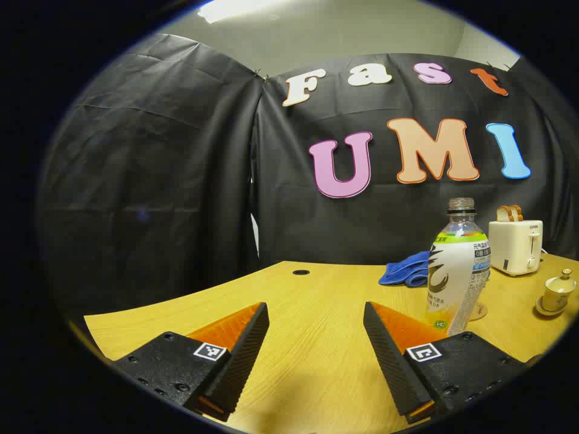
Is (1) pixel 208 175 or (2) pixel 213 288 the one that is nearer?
(2) pixel 213 288

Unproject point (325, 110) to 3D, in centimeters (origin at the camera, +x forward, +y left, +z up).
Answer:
(82.1, -15.9, 61.2)

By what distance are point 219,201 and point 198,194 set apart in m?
0.096

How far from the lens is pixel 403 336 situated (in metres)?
0.081

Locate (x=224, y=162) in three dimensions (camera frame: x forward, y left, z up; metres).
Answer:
(0.778, 0.291, 0.265)

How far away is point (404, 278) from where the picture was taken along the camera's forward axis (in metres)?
0.408

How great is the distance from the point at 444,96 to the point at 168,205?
50.56 inches

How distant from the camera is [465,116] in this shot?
464 millimetres

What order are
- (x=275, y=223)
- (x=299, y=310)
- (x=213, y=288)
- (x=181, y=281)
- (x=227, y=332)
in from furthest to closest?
(x=275, y=223), (x=181, y=281), (x=213, y=288), (x=299, y=310), (x=227, y=332)

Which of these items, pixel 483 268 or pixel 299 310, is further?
pixel 299 310

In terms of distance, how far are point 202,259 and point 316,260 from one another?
0.480m

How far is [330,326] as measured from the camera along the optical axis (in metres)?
0.276

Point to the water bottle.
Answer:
(456, 271)

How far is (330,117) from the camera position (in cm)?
80.8

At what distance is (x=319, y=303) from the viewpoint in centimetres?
37.8

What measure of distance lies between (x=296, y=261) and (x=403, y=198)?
1.799 ft

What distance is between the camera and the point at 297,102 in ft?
2.964

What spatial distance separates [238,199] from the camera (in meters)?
0.803

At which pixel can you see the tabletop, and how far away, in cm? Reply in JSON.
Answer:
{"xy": [319, 289], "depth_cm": 46.3}
